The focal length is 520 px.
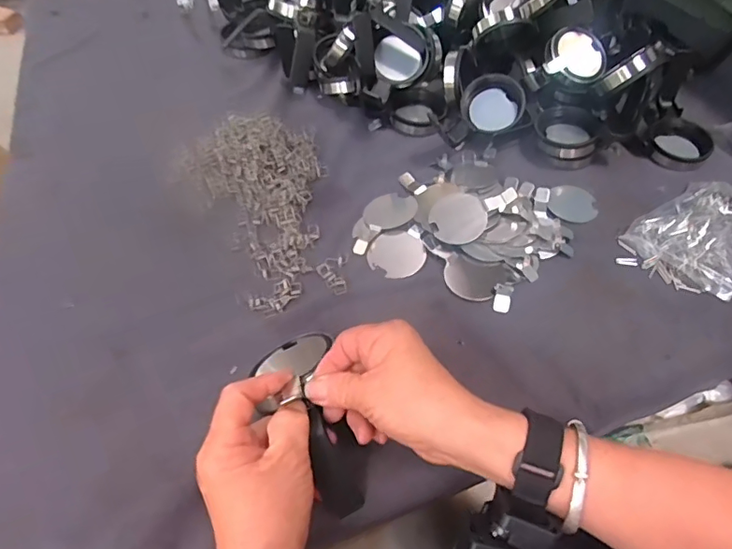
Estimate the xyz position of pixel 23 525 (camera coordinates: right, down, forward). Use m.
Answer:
(-0.215, 0.159, 0.370)

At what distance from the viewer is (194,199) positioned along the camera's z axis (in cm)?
55.4

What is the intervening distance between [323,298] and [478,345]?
0.460 ft

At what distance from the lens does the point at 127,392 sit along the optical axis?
1.407 ft

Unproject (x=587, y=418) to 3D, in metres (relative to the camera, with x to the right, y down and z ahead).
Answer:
(0.173, 0.112, 0.391)

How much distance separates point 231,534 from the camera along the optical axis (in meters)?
0.300

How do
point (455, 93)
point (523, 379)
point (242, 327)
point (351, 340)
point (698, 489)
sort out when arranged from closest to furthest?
point (698, 489), point (351, 340), point (523, 379), point (242, 327), point (455, 93)

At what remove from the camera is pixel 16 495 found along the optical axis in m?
0.386

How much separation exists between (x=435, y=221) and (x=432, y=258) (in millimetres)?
36

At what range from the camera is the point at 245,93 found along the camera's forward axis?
2.194ft

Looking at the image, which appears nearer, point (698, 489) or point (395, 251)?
point (698, 489)

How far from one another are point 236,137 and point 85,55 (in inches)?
13.51

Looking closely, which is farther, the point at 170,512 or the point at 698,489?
the point at 170,512

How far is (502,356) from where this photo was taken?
16.57 inches

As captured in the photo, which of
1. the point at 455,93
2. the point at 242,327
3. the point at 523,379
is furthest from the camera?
the point at 455,93

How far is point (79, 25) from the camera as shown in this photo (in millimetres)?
833

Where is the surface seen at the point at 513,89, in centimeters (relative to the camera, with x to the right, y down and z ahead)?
(16.5, -20.6, 55.8)

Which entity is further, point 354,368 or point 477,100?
point 477,100

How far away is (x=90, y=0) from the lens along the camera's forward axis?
879 mm

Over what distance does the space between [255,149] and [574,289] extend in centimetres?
33.8

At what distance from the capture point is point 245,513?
0.988 ft

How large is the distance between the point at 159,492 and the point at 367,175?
1.134 ft

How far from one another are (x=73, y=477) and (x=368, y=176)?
0.360 meters
